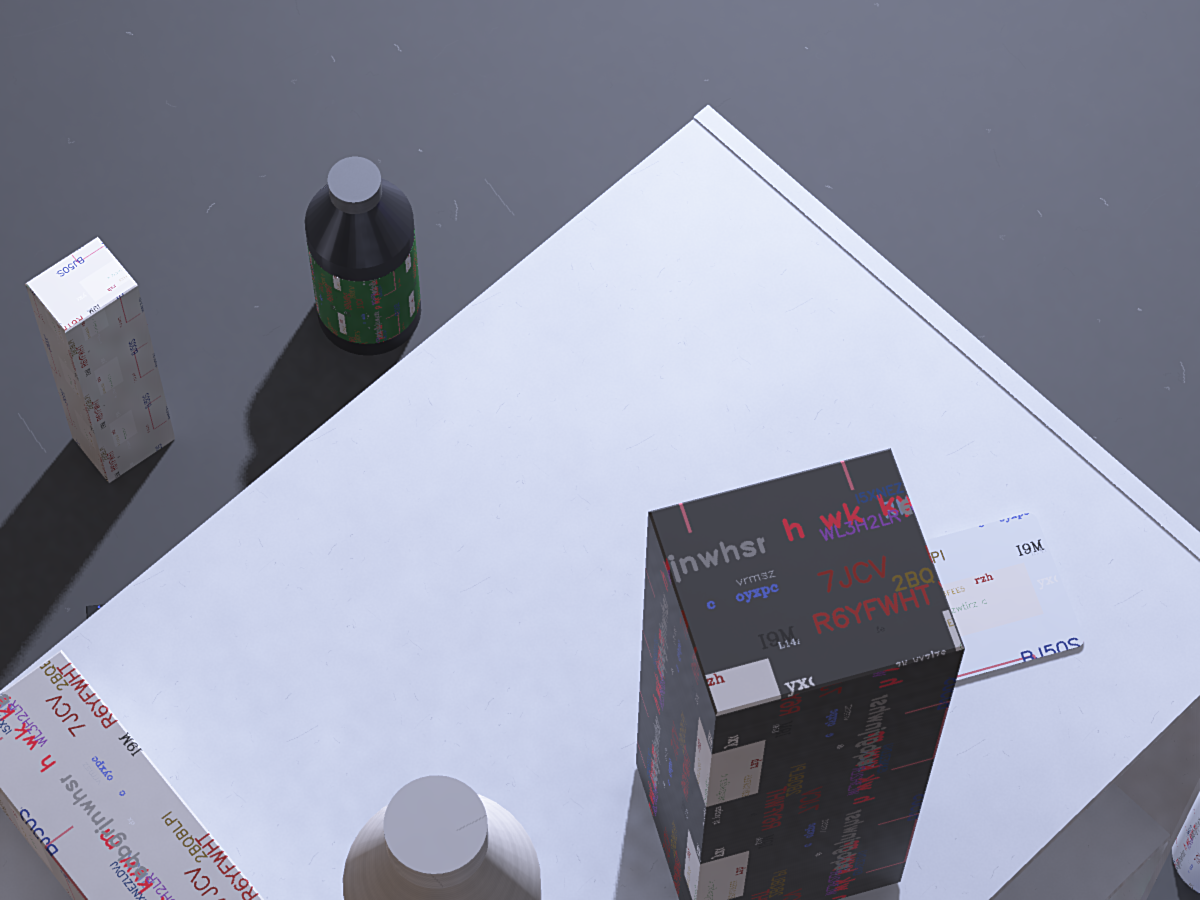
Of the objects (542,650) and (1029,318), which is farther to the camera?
(1029,318)

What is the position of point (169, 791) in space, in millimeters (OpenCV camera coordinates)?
(-143, 113, 1073)

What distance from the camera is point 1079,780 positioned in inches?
43.92

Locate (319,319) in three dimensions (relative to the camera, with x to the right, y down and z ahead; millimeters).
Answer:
(-168, -78, 1942)

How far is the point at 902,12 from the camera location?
6.738ft

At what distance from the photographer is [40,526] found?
6.197 feet

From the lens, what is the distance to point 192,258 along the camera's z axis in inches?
77.55

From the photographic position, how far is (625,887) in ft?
3.60

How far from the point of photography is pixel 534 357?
1188 mm

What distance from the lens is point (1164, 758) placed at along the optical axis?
1.29 meters

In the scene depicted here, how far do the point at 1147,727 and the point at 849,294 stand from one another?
0.20 meters

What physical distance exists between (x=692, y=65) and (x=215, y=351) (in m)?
0.35

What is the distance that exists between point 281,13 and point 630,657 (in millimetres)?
1002

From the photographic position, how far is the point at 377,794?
1.11m

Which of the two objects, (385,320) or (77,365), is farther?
(385,320)

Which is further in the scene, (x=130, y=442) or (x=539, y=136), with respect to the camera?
(x=539, y=136)

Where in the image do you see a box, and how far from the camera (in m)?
[792,683], 0.911 m

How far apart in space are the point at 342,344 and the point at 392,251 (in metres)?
0.11
